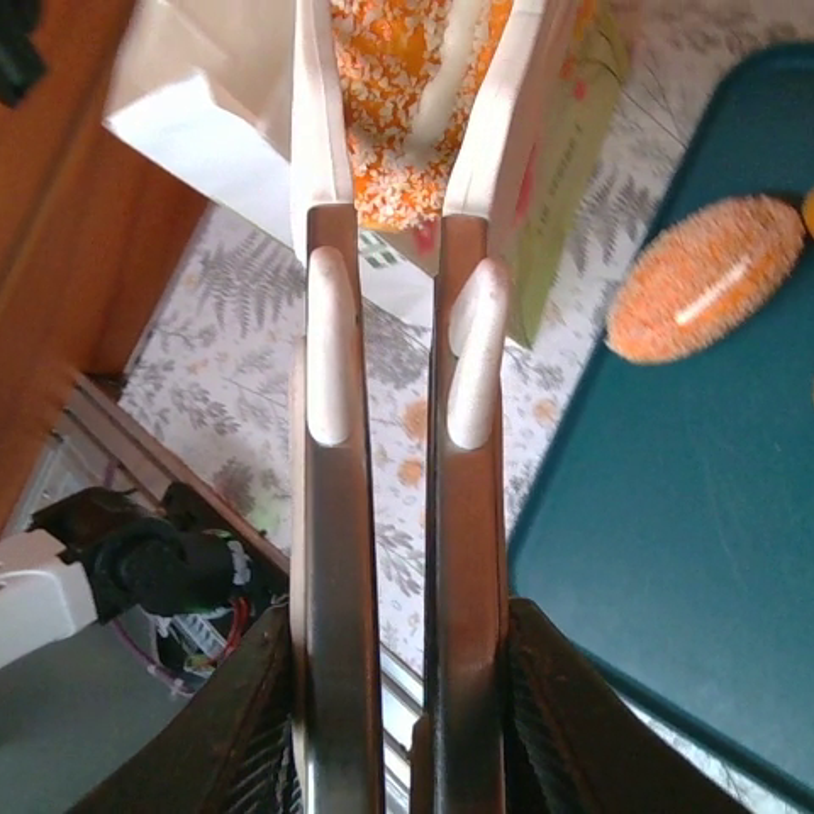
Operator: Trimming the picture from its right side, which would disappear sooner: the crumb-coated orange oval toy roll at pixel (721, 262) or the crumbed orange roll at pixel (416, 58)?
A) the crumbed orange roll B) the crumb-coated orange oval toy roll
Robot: B
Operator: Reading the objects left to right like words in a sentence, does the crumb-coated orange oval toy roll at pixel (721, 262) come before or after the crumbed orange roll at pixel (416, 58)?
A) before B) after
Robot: B
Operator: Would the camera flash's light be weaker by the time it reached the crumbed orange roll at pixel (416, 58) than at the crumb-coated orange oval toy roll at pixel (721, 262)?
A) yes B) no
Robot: B
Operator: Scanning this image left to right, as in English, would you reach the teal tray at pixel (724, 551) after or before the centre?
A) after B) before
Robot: A
